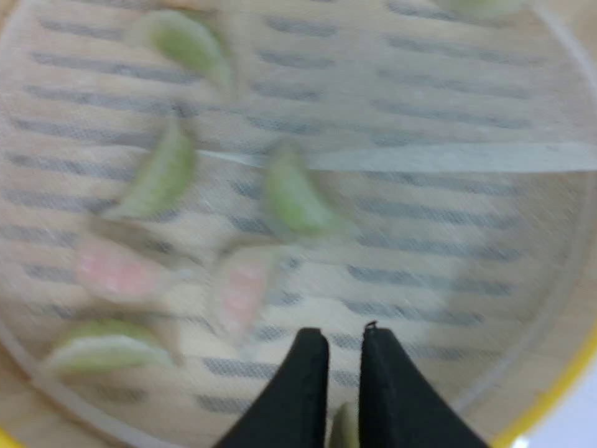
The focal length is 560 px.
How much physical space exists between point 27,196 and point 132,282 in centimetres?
4.7

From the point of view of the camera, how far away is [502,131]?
209 millimetres

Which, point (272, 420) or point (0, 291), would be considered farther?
point (0, 291)

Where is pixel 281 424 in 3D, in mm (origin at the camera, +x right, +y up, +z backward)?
(-2, -28, -79)

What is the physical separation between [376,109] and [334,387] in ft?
0.358

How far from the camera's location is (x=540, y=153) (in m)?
0.198

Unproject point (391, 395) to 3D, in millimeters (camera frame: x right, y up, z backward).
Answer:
(15, -27, -87)

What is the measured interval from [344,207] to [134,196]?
0.249ft

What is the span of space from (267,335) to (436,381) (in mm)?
67

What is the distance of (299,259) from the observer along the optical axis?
0.214 meters

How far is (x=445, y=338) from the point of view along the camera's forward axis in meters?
0.215

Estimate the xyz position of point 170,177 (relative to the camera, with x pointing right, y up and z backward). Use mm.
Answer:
(-45, 16, -203)

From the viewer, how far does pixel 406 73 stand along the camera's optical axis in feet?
0.733

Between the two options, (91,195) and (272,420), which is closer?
(272,420)

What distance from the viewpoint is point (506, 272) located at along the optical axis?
217 mm

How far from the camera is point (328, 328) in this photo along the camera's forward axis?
0.215 m

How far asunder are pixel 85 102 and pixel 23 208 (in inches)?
1.72

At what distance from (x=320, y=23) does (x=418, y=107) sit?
0.055 m

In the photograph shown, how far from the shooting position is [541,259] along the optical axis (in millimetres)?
216

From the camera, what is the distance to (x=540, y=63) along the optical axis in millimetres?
215
